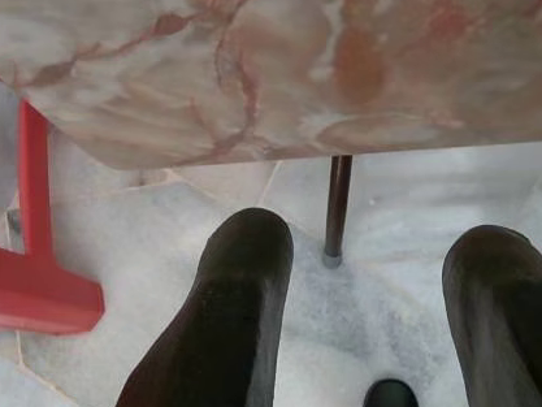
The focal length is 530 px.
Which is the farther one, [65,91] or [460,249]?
[65,91]

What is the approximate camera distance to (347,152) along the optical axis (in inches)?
17.93

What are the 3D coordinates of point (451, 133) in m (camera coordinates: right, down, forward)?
(0.149, -0.058, 0.422)

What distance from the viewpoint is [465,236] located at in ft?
0.337

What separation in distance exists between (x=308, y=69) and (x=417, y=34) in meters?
0.071

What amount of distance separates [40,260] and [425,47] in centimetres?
47.6

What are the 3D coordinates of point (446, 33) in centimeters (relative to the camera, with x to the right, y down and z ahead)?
(9.9, -9.7, 29.1)

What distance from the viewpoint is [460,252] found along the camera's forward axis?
98 millimetres

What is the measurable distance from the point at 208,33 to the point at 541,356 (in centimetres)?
26.5

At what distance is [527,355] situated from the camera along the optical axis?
63 mm

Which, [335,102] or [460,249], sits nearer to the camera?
[460,249]

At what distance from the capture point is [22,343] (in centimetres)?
69.8

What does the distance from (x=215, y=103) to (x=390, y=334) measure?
1.307 feet

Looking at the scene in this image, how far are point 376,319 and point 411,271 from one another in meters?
0.076

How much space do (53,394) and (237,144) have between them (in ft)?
1.451

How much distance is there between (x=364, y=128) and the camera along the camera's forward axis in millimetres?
410

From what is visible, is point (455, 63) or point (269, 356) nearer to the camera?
point (269, 356)

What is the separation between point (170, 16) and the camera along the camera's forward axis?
0.915 feet

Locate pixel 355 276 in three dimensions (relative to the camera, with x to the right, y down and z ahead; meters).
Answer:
(0.107, 0.093, 0.659)

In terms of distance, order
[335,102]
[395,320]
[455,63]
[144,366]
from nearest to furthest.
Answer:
1. [144,366]
2. [455,63]
3. [335,102]
4. [395,320]

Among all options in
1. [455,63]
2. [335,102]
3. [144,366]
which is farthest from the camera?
[335,102]

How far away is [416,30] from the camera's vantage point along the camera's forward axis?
0.289 meters

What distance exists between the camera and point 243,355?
63 millimetres
